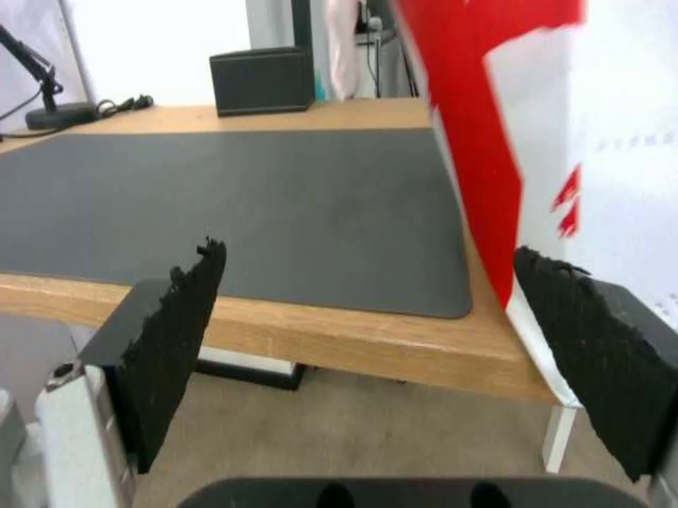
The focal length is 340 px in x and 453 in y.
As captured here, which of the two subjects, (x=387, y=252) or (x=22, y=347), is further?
(x=22, y=347)

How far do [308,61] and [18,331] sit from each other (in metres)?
1.077

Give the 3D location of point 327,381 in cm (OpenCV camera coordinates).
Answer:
(-5.7, 35.1, 126.2)

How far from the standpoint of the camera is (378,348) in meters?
0.225

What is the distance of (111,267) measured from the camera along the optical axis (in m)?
0.308

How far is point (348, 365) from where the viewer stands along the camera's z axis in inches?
9.28

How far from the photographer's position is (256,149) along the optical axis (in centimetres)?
54.3

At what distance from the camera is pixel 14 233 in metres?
0.368

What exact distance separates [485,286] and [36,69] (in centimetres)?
105.5

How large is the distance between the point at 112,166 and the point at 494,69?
559mm

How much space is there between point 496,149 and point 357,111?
56.5 centimetres

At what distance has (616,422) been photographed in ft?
0.277

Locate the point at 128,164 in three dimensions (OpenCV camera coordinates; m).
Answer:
(-0.332, -0.105, 0.526)

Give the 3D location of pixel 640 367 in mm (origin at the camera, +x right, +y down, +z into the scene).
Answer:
(67, 19, 77)

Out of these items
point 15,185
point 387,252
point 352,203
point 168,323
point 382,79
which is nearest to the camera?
point 168,323

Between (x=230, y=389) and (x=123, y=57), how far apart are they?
872 millimetres

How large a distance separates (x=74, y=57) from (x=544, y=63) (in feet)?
3.976

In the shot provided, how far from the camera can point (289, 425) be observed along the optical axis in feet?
3.701

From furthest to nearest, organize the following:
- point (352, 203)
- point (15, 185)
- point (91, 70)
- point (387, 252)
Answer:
point (91, 70)
point (15, 185)
point (352, 203)
point (387, 252)

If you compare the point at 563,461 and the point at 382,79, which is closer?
the point at 563,461

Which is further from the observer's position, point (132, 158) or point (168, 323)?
point (132, 158)

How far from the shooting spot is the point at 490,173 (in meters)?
0.192

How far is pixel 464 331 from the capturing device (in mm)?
220
